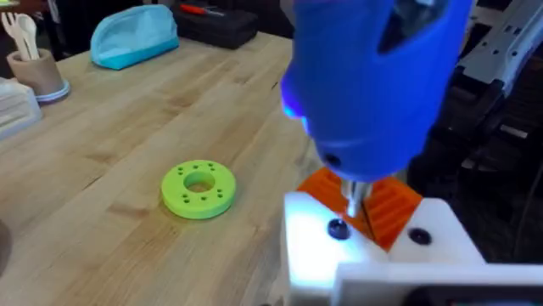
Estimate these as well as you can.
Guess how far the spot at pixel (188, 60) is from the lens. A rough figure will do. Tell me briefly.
Roughly 71 cm from the viewpoint.
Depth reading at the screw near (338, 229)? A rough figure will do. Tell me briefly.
Somewhere near 12 cm.
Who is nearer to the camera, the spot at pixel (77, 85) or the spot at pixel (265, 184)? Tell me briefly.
That would be the spot at pixel (265, 184).
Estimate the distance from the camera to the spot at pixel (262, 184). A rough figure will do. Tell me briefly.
I'd say 41 cm.
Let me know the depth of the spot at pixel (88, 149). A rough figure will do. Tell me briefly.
Around 43 cm.
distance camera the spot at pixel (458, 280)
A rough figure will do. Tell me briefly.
8 cm or so.
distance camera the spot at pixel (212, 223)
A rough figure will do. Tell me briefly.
The camera is 35 cm from the spot at pixel (212, 223).
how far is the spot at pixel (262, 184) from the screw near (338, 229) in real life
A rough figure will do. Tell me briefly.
approx 30 cm
